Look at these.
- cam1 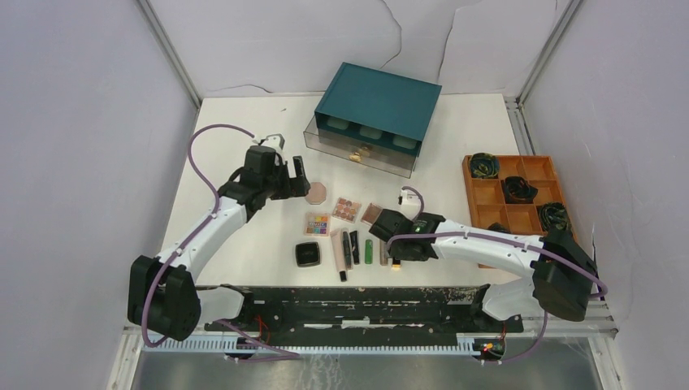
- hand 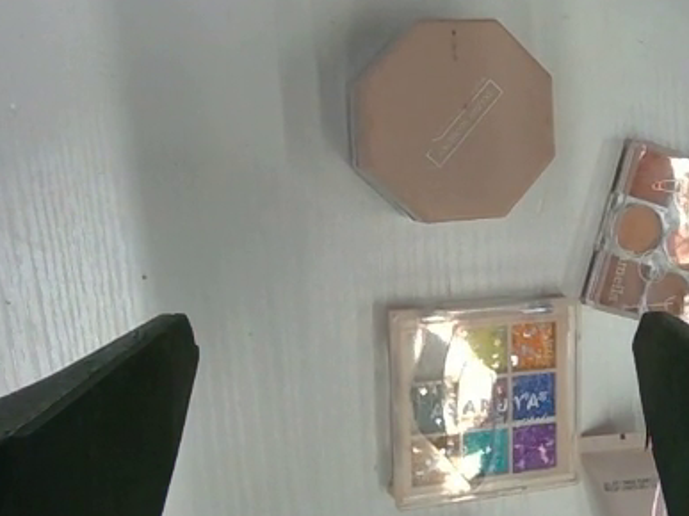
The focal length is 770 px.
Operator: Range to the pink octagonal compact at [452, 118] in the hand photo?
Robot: ~242 mm
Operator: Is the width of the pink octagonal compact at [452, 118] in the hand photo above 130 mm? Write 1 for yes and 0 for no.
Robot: 0
